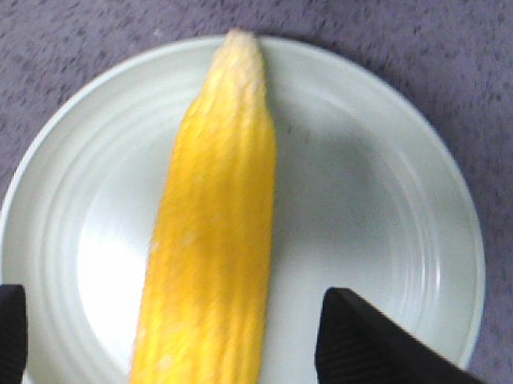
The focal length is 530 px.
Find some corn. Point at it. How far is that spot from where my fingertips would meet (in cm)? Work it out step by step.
Where the fingertips would meet: pixel (183, 327), depth: about 12.0 cm
Corn: pixel (202, 313), depth: about 20.0 cm
Forward = object depth - fingertip depth = 20.0 - 12.0 = 8.0 cm
Right of the fingertips: about 0.7 cm
Down from the fingertips: about 1.5 cm
Straight-line distance = sqrt(forward^2 + right^2 + down^2) = sqrt(8.0^2 + 0.7^2 + 1.5^2) = 8.2 cm
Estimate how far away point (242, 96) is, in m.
0.201
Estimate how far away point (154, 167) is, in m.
0.241
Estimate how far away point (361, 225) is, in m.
0.237
